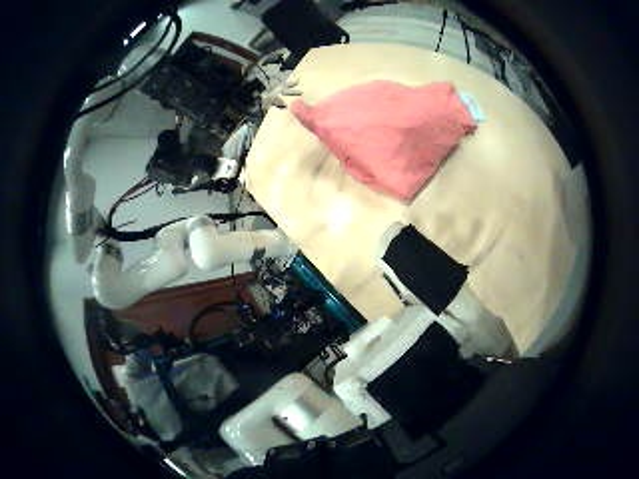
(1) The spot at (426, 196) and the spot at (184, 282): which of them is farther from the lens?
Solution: the spot at (184, 282)
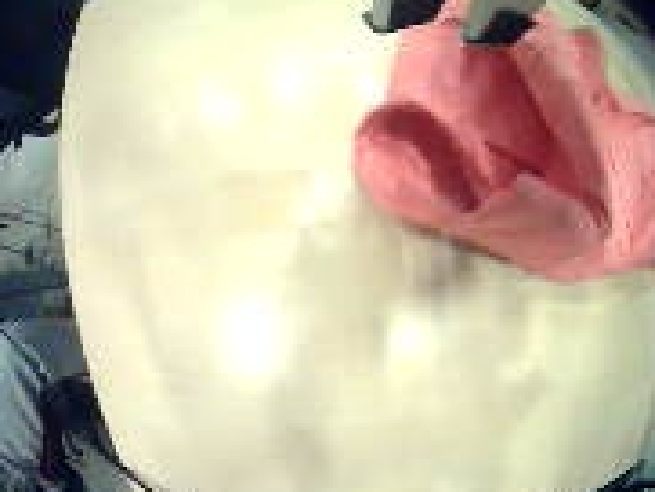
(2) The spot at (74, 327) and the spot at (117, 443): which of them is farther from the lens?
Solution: the spot at (74, 327)
